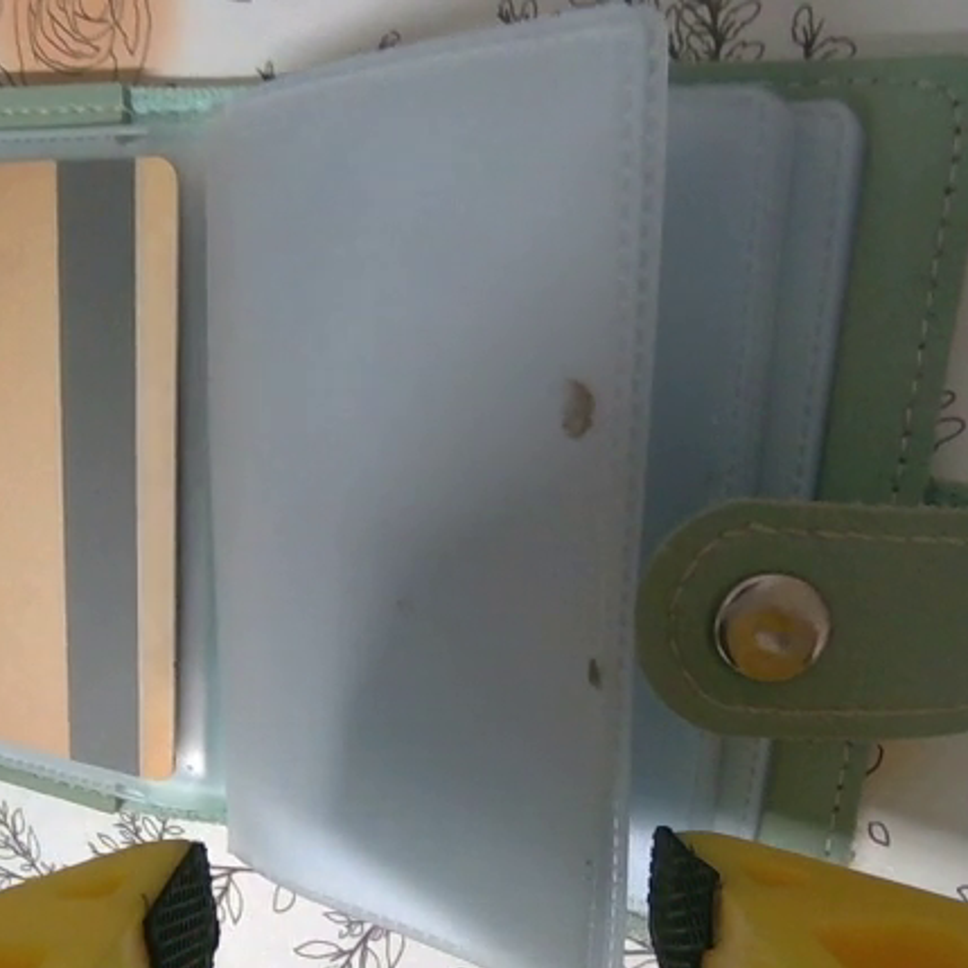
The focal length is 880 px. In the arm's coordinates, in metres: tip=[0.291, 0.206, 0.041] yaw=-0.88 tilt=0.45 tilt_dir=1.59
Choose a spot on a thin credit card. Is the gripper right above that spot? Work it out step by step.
Thin credit card: pixel (25, 305)
Spot straight below the gripper: (444, 860)
Gap right in the picture ≈ -0.066 m
Gap up in the picture ≈ 0.064 m
Picture right, in the arm's axes = (cos(yaw), sin(yaw)) = (cos(-0.88), sin(-0.88)) = (0.637, -0.771)
Picture up, in the arm's axes = (-sin(yaw), cos(yaw)) = (0.771, 0.637)
Move = gap right · picture right + gap up · picture up = -0.066 · (0.637, -0.771) + 0.064 · (0.771, 0.637) = (0.007, 0.092) m
New position = tip + move = (0.291, 0.206) + (0.007, 0.092) = (0.298, 0.298) m
Length of the move = √(0.007² + 0.092²) = 0.092 m
Lined up (within 0.02 m)? 0.092 ≥ 0.02, so no
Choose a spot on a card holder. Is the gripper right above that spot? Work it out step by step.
Card holder: pixel (522, 326)
Spot straight below the gripper: (444, 860)
Gap right in the picture ≈ 0.009 m
Gap up in the picture ≈ 0.056 m
Picture right, in the arm's axes = (cos(yaw), sin(yaw)) = (cos(-0.88), sin(-0.88)) = (0.637, -0.771)
Picture up, in the arm's axes = (-sin(yaw), cos(yaw)) = (0.771, 0.637)
Move = gap right · picture right + gap up · picture up = 0.009 · (0.637, -0.771) + 0.056 · (0.771, 0.637) = (0.049, 0.029) m
New position = tip + move = (0.291, 0.206) + (0.049, 0.029) = (0.340, 0.235) m
Length of the move = √(0.049² + 0.029²) = 0.057 m
Lined up (within 0.02 m)? 0.057 ≥ 0.02, so no
